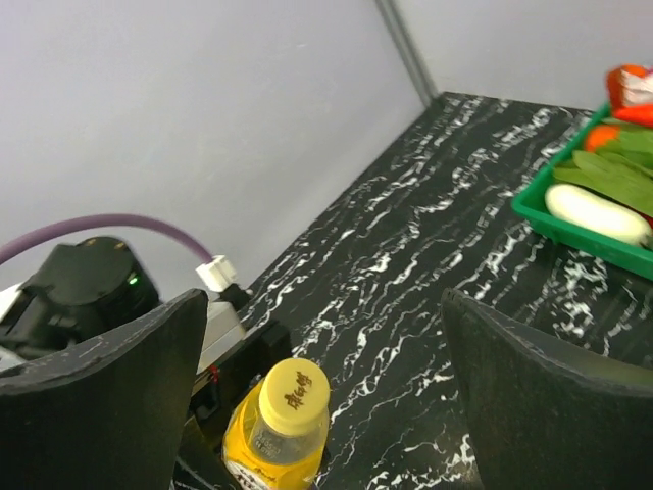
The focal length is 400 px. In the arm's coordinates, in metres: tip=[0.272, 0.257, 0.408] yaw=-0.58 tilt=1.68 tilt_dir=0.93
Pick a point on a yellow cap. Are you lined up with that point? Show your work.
Yellow cap: at (296, 392)
Where the gripper would land if lowered straight down: below the image
Gap right in the image ≈ -0.036 m
Gap up in the image ≈ -0.011 m, after correcting for the viewing angle (in raw pixels, the point is above the landing spot)
Image right, in the arm's axes = (cos(yaw), sin(yaw)) = (cos(-0.58), sin(-0.58)) = (0.836, -0.548)
Image up, in the arm's axes = (-sin(yaw), cos(yaw)) = (0.548, 0.836)
Move = gap right · image right + gap up · image up = -0.036 · (0.836, -0.548) + (-0.011) · (0.548, 0.836) = (-0.036, 0.011) m
Target = tip + move = (0.272, 0.257) + (-0.036, 0.011) = (0.236, 0.268) m
Length of the move = √((-0.036)² + 0.011²) = 0.038 m
Lined up (within 0.02 m)? 0.038 ≥ 0.02, so no
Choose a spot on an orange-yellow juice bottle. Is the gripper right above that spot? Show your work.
Orange-yellow juice bottle: at (275, 438)
Where the gripper would land if lowered straight down: below the image
Gap right in the image ≈ -0.058 m
Gap up in the image ≈ -0.020 m, after correcting for the viewing angle (in raw pixels, the point is above the landing spot)
Image right, in the arm's axes = (cos(yaw), sin(yaw)) = (cos(-0.58), sin(-0.58)) = (0.836, -0.548)
Image up, in the arm's axes = (-sin(yaw), cos(yaw)) = (0.548, 0.836)
Move = gap right · image right + gap up · image up = -0.058 · (0.836, -0.548) + (-0.020) · (0.548, 0.836) = (-0.059, 0.015) m
Target = tip + move = (0.272, 0.257) + (-0.059, 0.015) = (0.213, 0.272) m
Length of the move = √((-0.059)² + 0.015²) = 0.061 m
Lined up (within 0.02 m)? 0.061 ≥ 0.02, so no
